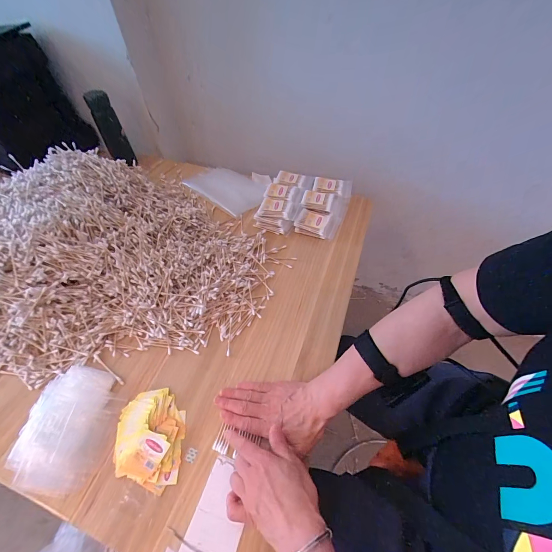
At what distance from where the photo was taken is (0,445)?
40.0cm

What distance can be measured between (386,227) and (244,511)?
0.702 m

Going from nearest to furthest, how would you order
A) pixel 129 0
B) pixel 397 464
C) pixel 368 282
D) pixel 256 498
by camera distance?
pixel 256 498, pixel 397 464, pixel 129 0, pixel 368 282

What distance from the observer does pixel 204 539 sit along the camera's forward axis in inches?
13.39

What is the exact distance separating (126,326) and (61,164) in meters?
0.390

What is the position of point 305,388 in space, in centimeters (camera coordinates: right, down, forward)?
(4.2, 16.3, 40.4)

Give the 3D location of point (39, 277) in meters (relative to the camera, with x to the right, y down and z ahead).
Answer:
(-0.396, 0.002, 0.470)

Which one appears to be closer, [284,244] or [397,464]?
[397,464]

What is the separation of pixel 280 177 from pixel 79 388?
1.826 ft

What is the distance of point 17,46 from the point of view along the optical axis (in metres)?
0.666

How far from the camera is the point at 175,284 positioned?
0.541m

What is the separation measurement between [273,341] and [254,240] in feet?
0.776

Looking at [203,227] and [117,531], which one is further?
[203,227]

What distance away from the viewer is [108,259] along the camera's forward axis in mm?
512

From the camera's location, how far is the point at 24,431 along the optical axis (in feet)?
1.263

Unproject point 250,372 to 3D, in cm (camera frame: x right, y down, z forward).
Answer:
(-4.1, 15.8, 45.8)

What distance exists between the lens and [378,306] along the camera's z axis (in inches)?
42.79

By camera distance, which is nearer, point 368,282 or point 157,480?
point 157,480

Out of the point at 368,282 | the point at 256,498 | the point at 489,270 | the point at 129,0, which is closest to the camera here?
the point at 489,270

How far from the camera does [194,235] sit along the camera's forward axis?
61.7 cm

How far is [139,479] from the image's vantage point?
1.219 feet

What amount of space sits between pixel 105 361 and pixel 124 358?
0.092ft

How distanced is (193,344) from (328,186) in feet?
1.454
